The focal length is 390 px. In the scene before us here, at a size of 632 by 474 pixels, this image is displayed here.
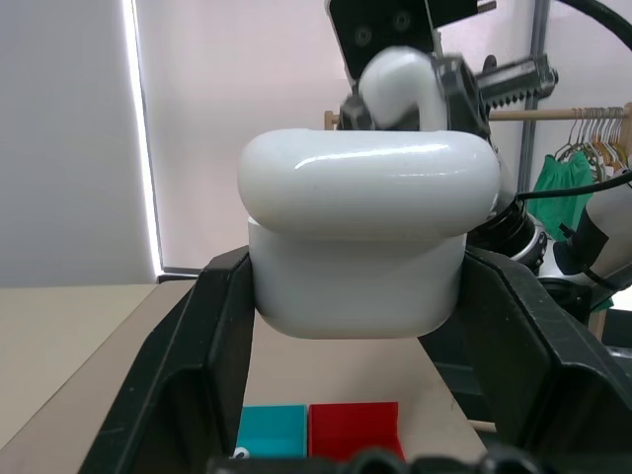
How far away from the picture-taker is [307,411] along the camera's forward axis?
316 mm

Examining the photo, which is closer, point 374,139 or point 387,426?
point 374,139

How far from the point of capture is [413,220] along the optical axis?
7.4 centimetres

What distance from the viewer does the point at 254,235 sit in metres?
0.09

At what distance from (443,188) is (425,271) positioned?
2.2 cm

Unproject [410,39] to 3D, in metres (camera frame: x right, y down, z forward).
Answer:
(0.039, -0.083, 0.161)

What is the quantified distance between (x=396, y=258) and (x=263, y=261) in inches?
1.18

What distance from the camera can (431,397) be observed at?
0.35 meters

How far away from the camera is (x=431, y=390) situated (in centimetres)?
36.4

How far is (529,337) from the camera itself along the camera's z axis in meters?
0.06

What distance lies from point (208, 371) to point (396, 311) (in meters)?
0.05

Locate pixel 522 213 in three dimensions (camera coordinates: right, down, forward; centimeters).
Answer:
(17.0, -2.0, 31.7)

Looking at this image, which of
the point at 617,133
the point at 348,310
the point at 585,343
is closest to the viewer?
the point at 585,343

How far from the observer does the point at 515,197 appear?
0.31m

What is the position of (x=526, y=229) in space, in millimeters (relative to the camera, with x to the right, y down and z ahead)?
(176, -7, 322)

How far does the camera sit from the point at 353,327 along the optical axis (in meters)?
0.09

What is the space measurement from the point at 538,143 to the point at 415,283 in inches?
44.93

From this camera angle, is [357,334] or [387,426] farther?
[387,426]

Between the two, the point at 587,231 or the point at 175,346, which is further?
the point at 587,231

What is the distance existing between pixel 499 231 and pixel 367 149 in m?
0.28

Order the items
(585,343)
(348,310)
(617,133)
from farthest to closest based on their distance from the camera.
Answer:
(617,133) → (348,310) → (585,343)

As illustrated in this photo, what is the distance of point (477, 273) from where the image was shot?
87 mm

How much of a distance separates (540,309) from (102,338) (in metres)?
0.57
